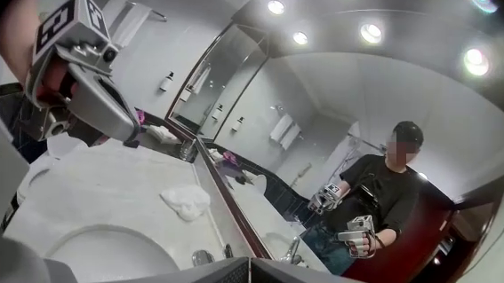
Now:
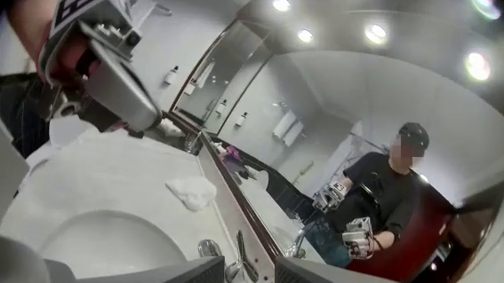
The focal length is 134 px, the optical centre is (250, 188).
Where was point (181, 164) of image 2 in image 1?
[176, 173]
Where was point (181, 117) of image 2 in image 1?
[177, 124]
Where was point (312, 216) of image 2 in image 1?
[312, 218]
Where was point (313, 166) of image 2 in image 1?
[311, 168]
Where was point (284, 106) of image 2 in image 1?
[281, 110]
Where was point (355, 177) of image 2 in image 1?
[352, 179]
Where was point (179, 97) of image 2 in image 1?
[174, 103]
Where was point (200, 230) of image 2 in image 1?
[194, 240]
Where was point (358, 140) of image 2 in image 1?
[356, 141]
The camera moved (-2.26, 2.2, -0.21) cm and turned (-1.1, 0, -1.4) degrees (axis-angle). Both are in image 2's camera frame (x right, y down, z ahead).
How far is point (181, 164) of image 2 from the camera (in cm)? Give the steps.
Same point in image 1: (176, 173)
Lens distortion: too large to triangulate
Depth: about 62.7 cm
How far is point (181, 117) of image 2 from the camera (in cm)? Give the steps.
Same point in image 1: (177, 124)
Lens distortion: too large to triangulate
Depth: about 94.6 cm
